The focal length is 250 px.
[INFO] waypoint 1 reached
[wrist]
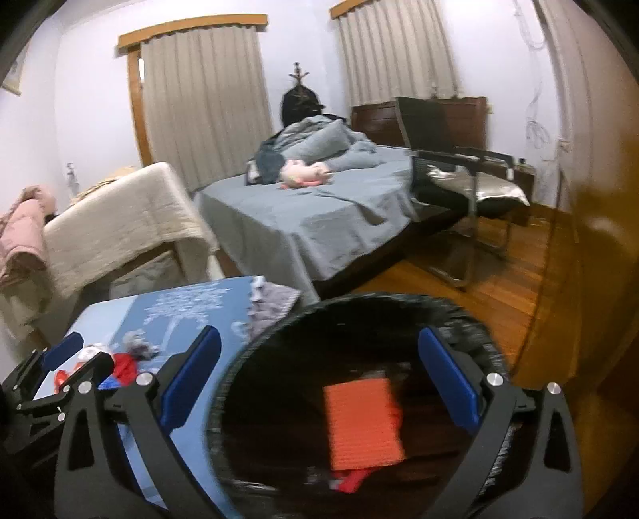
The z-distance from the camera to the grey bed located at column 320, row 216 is 36.9 inches.
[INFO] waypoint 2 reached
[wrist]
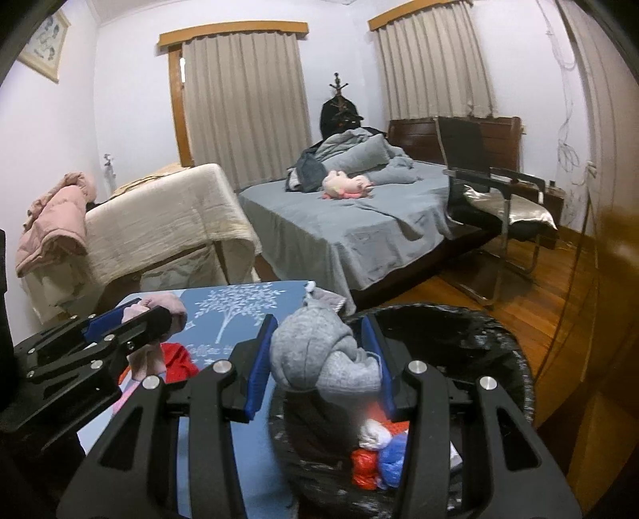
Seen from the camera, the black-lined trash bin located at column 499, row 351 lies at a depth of 9.9 inches.
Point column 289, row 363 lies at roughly 3.6 inches from the camera.
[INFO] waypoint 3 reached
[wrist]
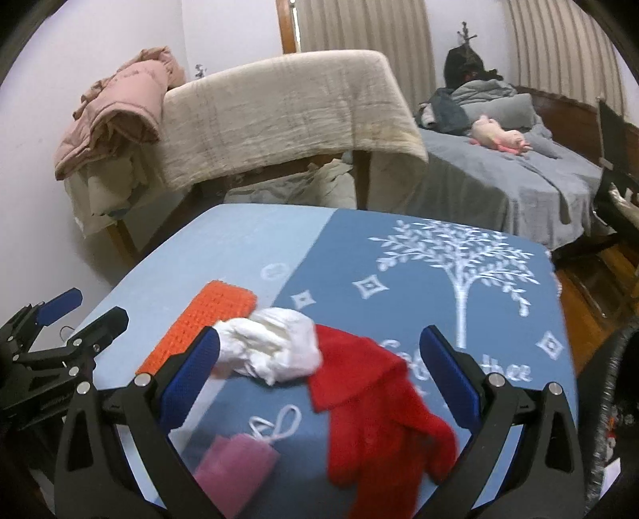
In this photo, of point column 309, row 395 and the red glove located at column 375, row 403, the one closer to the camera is the red glove located at column 375, row 403.
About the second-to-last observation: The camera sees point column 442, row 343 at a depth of 13.9 inches.
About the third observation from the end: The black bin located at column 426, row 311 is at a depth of 11.8 inches.
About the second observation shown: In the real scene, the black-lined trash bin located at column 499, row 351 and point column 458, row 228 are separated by 46.7 inches, point to point.
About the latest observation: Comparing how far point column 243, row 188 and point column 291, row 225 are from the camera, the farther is point column 243, row 188.
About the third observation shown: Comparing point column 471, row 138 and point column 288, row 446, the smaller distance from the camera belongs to point column 288, row 446.
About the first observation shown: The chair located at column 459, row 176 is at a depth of 41.7 inches.
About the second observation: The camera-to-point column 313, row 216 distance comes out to 43.6 inches.
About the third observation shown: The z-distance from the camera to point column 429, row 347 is 3.8 inches.
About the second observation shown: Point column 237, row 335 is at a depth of 16.2 inches.
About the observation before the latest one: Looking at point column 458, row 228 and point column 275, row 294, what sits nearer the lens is point column 275, row 294.
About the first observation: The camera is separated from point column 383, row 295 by 13.5 inches.
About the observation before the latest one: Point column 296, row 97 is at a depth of 99.2 inches.
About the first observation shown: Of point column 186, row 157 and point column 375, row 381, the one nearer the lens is point column 375, row 381.
